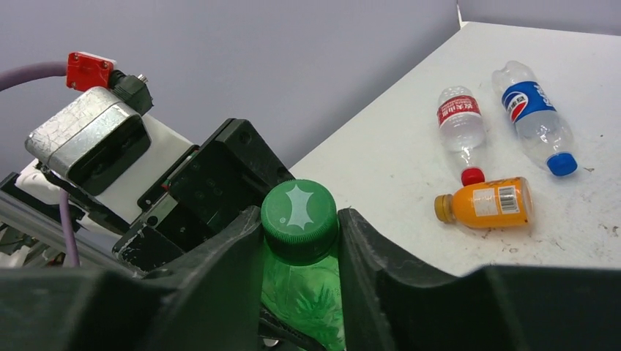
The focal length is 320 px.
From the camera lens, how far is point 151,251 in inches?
6.35

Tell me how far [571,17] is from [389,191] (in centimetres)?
49.2

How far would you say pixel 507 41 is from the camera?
68.3 cm

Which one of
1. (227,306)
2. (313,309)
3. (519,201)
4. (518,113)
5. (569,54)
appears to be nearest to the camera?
(227,306)

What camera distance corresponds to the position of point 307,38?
0.680 m

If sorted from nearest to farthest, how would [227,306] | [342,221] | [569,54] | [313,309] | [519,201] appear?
[227,306] → [342,221] → [313,309] → [519,201] → [569,54]

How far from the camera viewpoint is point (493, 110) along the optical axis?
1.906ft

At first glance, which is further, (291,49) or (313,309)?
(291,49)

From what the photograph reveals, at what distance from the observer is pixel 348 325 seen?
106 millimetres

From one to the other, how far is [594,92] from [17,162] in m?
0.979

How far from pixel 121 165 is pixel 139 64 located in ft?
1.636

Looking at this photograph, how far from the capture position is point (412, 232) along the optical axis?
0.501 m

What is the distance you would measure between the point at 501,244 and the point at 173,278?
1.528 feet

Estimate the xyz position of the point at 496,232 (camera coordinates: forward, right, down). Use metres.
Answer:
(0.439, 0.261, 0.081)

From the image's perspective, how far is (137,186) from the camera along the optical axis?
0.549 feet

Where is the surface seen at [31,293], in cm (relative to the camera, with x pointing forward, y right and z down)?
(3.1, -2.7, 1.2)

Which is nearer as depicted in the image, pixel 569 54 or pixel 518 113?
pixel 518 113

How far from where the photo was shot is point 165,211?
0.166 metres

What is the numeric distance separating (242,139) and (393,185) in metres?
0.442

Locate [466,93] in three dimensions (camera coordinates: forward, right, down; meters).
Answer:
(0.575, 0.289, -0.149)

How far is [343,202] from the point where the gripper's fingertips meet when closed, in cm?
47.1

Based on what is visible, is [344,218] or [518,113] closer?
[344,218]

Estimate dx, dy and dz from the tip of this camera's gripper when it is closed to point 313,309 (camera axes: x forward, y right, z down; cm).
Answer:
(0.4, 0.5, 4.7)

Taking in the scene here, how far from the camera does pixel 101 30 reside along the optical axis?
520 mm

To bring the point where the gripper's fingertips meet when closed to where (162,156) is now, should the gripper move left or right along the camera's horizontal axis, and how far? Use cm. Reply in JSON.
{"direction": "left", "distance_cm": 7.5}

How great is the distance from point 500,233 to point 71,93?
2.356 feet

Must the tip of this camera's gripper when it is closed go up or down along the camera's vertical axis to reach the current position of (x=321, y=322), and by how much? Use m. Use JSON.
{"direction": "down", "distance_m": 0.055}
